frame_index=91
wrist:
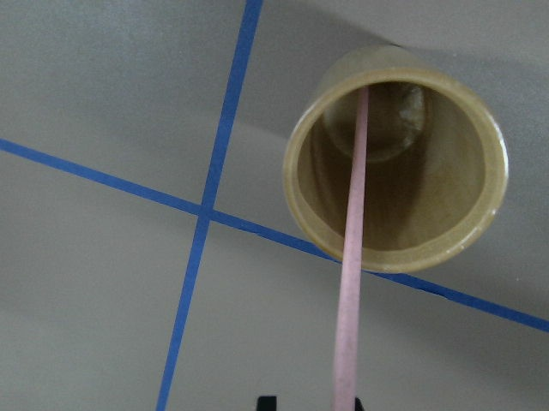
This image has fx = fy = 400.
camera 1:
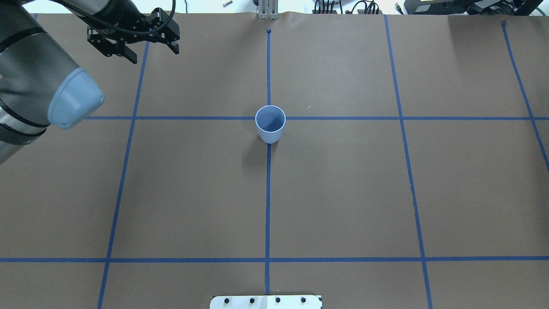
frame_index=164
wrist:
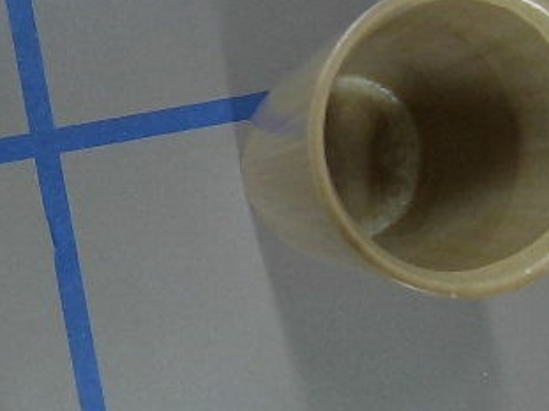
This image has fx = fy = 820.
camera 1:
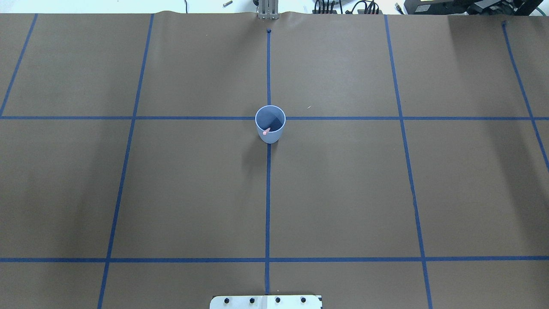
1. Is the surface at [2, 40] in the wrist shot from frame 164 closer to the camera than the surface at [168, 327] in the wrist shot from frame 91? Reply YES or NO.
YES
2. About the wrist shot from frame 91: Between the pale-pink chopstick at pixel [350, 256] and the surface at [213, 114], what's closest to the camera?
pale-pink chopstick at pixel [350, 256]
